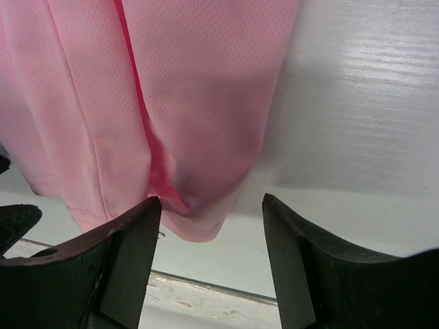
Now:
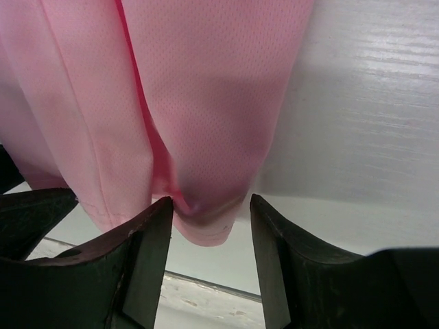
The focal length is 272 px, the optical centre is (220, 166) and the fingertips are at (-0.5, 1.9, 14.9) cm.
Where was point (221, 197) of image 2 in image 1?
[215, 194]
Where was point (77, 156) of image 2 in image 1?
[74, 160]
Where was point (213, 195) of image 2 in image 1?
[207, 192]
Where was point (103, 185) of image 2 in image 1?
[102, 186]
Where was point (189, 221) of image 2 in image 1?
[183, 219]
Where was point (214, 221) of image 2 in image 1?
[206, 218]
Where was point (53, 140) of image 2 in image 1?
[50, 146]
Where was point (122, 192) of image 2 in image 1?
[118, 192]
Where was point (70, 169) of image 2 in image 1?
[66, 172]
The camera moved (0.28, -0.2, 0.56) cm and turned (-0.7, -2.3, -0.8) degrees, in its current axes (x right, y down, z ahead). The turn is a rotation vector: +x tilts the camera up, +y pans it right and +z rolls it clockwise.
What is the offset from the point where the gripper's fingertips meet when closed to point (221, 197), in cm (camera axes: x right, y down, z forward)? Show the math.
Same point in image 1: (215, 194)
Lens distortion: small
Corrected for the turn = (215, 194) rotated by (0.7, 2.3, 0.8) degrees = (226, 191)
Disparity in y = 191 − 197 = -6 px, too small to triangulate
Depth by eye ≈ 13.1 cm
Right of the camera = (x − centre x) × depth ÷ focal length = (221 − 220) × 13.1 ÷ 272 = 0.0 cm
Down from the camera = (y − centre y) × depth ÷ focal length = (197 − 166) × 13.1 ÷ 272 = 1.5 cm
From the fingertips = (right, down, depth) − fingertips = (0.0, 1.5, 13.1) − (-0.5, 1.9, 14.9) = (0.5, -0.4, -1.8) cm
Would the fingertips close on that exact spot? maybe
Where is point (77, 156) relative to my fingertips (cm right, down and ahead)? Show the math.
Same point in image 1: (74, 160)
Lens distortion: small
Corrected for the turn = (74, 160) rotated by (0.7, 2.3, 0.8) degrees = (88, 155)
Disparity in x = 88 − 77 = 11 px
Pixels from centre = 88 − 220 = -132 px
Depth = (focal length × move right − pixels from centre × move ahead) ÷ disparity = (272 × 0.28 − (-132) × 0.56) ÷ 11 = (76.16 − (-73.92)) ÷ 11 = 150.08 ÷ 11 = 13.6 cm
Right of the camera = (x − centre x) × depth ÷ focal length = (77 − 220) × 13.6 ÷ 272 = -7.1 cm
Down from the camera = (y − centre y) × depth ÷ focal length = (156 − 166) × 13.6 ÷ 272 = -0.5 cm
From the fingertips = (right, down, depth) − fingertips = (-7.1, -0.5, 13.6) − (-0.5, 1.9, 14.9) = (-6.6, -2.4, -1.3) cm
Would the fingertips close on that exact spot? no
